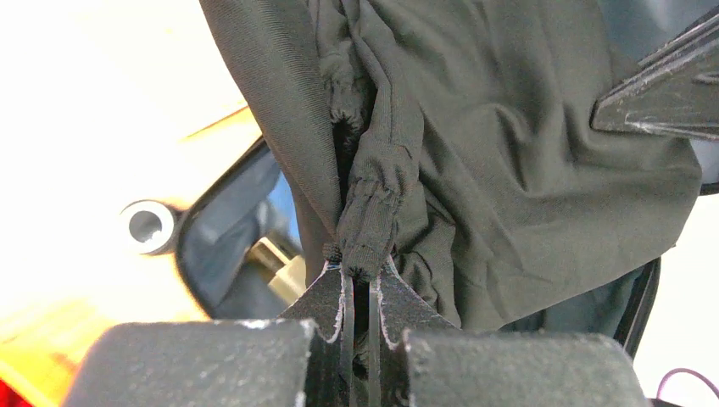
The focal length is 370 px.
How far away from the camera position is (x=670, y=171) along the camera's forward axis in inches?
6.67

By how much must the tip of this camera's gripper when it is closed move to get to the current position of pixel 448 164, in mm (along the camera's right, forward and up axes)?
(38, 13, 36)

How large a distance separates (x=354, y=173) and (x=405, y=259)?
50mm

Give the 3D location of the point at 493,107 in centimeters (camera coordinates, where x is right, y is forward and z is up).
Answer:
(5.9, 16.9, 4.6)

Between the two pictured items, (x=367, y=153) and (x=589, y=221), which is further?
(x=589, y=221)

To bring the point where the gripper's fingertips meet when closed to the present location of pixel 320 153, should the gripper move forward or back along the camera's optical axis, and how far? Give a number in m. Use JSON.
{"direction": "back", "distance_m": 0.025}

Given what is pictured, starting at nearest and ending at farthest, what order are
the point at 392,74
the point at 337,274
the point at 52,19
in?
the point at 337,274 → the point at 392,74 → the point at 52,19

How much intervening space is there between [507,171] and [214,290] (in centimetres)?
24.3

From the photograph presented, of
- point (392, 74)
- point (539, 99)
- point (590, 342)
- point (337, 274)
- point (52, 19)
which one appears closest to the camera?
point (590, 342)

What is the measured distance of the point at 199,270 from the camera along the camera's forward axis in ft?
0.970

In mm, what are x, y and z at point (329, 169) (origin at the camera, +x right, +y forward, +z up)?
(-12, 125, 13)

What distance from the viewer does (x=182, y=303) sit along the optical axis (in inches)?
14.71

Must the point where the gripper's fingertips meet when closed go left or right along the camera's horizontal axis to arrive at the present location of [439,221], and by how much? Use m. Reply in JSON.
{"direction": "right", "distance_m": 0.035}

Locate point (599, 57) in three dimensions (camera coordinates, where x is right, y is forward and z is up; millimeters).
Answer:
(102, 159, 66)

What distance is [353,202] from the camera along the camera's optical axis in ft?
0.384

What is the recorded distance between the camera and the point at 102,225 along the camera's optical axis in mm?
373

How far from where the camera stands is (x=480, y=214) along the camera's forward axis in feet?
0.546

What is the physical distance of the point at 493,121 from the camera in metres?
0.170

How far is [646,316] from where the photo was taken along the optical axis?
0.390 metres

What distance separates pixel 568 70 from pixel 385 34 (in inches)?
3.25

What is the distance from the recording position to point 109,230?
37.4 cm

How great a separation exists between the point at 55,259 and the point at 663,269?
2.167ft

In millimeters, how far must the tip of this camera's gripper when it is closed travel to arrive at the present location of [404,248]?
21

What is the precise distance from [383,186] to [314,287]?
1.60 inches

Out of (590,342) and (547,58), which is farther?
(547,58)

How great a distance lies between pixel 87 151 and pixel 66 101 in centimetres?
6.5

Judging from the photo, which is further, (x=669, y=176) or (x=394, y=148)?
(x=669, y=176)
